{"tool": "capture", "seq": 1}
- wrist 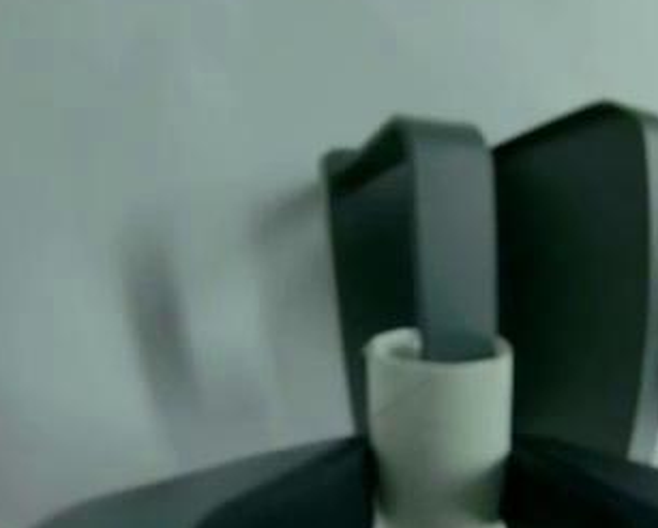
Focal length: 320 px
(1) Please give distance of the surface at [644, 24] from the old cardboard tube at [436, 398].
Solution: 36.2 centimetres
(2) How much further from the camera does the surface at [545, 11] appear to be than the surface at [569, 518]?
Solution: 10.4 centimetres
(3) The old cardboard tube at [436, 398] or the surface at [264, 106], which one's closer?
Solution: the old cardboard tube at [436, 398]
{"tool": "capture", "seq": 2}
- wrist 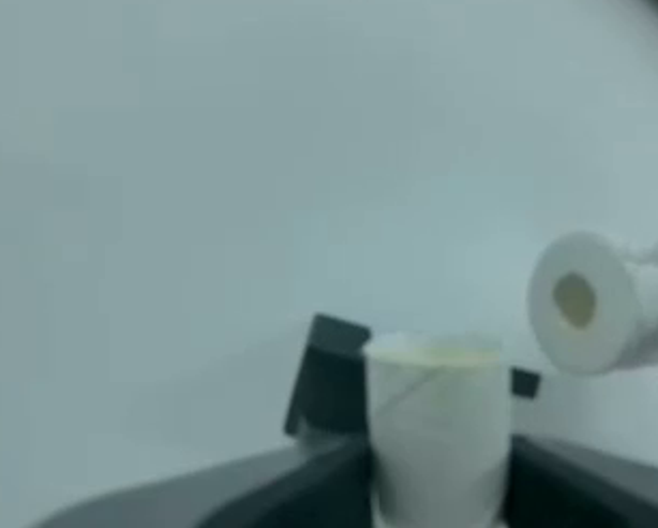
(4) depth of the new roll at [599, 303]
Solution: 14.0 centimetres
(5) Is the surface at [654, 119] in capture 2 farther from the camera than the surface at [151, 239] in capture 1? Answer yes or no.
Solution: yes
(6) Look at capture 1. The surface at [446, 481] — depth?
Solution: 6.9 centimetres
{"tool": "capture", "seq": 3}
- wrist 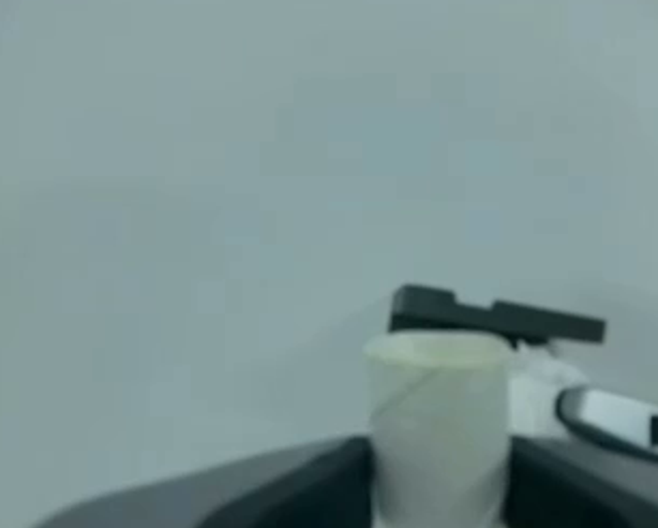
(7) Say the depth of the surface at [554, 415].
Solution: 14.2 centimetres
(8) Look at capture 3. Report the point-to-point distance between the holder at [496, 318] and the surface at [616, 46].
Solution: 53.9 centimetres
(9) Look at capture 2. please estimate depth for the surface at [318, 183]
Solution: 30.5 centimetres
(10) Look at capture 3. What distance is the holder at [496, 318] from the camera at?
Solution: 19.0 centimetres
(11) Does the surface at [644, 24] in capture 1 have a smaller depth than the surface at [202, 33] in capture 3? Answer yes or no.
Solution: yes
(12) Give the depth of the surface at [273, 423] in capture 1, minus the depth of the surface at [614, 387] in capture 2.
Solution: -10.9 centimetres
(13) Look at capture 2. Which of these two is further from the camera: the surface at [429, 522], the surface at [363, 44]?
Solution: the surface at [363, 44]
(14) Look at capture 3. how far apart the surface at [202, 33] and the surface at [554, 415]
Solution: 52.5 centimetres
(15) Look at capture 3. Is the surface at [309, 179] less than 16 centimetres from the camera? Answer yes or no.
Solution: no
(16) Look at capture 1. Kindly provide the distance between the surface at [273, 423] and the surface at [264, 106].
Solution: 16.2 centimetres
